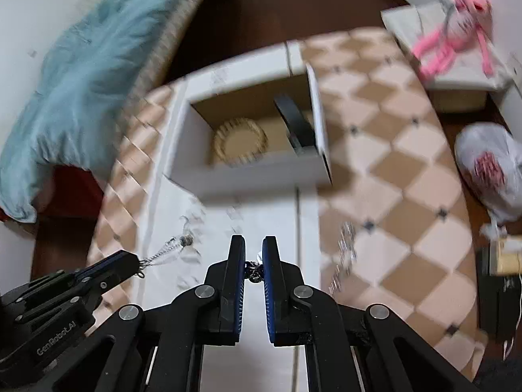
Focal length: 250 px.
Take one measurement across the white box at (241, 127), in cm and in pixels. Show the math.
Real size ≈ 13.9 cm
Edges: (236, 85), (250, 193)
Size in pixels = sqrt((250 - 236)^2 + (193 - 85)^2) = 109 px
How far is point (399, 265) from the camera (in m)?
0.199
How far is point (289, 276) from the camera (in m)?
0.089
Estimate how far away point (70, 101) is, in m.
0.450
